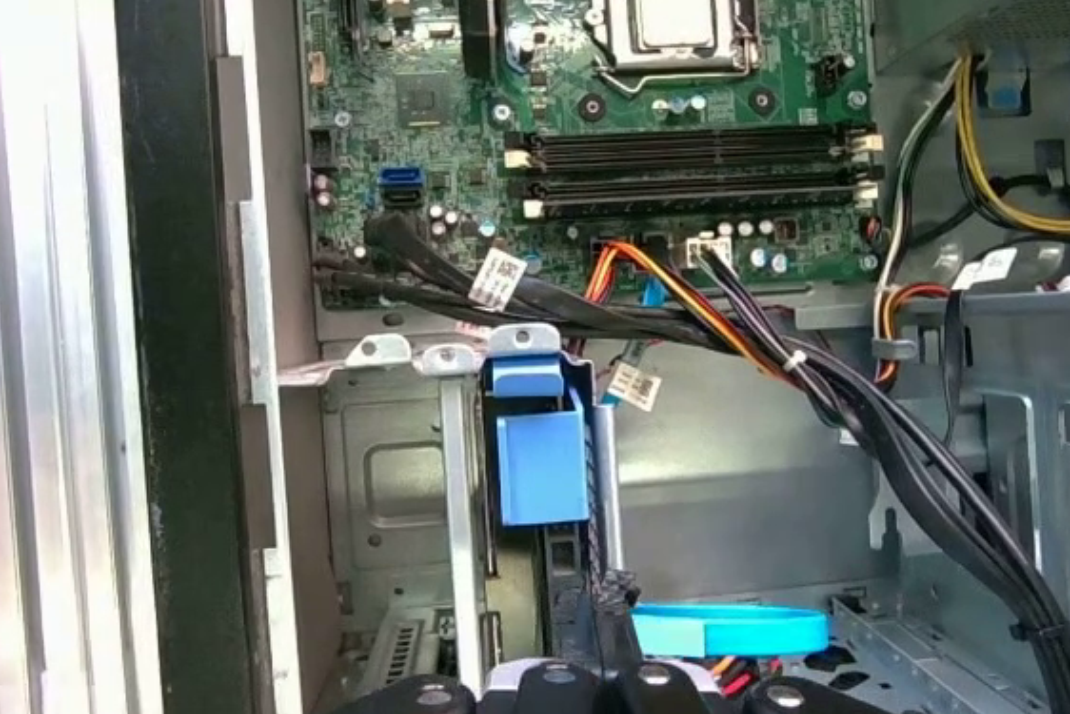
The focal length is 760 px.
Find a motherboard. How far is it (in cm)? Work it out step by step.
Position in the image: (566, 58)
Edges: (305, 76), (869, 76)
Span in pixels = 869 − 305 = 564 px
Physical span ≈ 24.4 cm
Distance = focal length × physical span / span in pixels = 760 × 24.4 / 564 = 32.9 cm
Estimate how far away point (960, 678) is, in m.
0.27
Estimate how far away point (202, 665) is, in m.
0.16
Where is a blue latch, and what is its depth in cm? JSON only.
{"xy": [695, 633], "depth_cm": 19.9}
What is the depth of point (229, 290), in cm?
16.0
